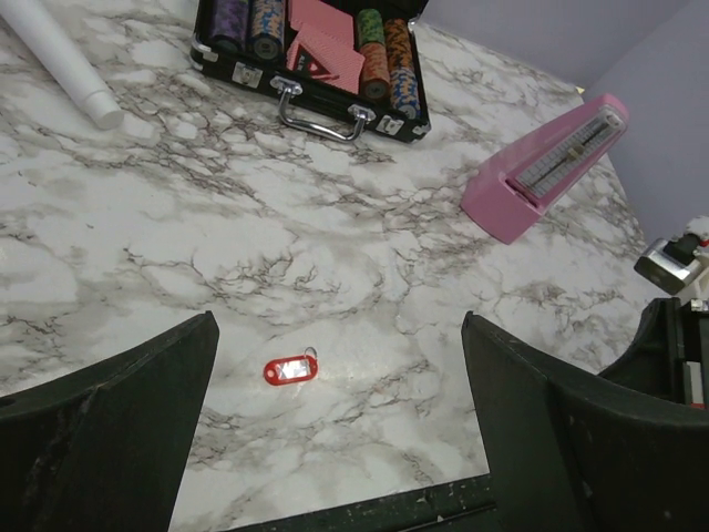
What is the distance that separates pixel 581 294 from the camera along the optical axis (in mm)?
637

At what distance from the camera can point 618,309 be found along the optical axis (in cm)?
66.7

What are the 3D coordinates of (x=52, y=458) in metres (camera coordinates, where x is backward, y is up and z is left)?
(-0.070, -0.031, 0.050)

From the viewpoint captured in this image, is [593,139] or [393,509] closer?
[393,509]

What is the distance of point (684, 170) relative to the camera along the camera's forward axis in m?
0.801

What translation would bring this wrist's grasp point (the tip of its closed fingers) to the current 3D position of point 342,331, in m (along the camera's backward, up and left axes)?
(-0.275, -0.040, 0.008)

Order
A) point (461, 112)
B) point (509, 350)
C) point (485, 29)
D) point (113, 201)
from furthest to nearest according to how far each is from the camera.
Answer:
1. point (485, 29)
2. point (461, 112)
3. point (113, 201)
4. point (509, 350)

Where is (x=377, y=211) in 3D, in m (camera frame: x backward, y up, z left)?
(-0.512, 0.071, -0.023)

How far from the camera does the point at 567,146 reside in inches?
19.57

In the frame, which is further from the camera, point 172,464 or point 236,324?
point 236,324

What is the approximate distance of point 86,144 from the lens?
14.99 inches

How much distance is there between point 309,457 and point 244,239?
8.05 inches

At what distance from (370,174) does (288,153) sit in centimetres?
10.5

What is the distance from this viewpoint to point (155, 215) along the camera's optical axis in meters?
0.383

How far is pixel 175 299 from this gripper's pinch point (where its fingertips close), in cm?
25.8

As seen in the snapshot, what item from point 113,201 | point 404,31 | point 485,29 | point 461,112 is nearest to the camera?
point 113,201

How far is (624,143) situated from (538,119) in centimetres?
24.0

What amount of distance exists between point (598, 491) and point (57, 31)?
1.621 feet

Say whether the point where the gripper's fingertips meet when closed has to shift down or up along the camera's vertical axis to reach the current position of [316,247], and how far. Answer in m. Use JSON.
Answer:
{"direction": "up", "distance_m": 0.043}

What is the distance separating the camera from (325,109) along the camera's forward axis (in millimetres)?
521

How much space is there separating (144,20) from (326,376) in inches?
16.77

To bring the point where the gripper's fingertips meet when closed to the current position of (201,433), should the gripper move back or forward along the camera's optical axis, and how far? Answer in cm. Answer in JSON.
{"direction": "forward", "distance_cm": 18.1}

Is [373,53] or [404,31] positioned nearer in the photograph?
[373,53]

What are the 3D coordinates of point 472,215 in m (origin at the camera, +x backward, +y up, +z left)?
(-0.583, 0.075, -0.155)

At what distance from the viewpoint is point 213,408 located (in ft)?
1.120

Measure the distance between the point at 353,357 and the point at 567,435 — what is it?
34.7 centimetres

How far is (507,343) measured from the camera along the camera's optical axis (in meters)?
0.116
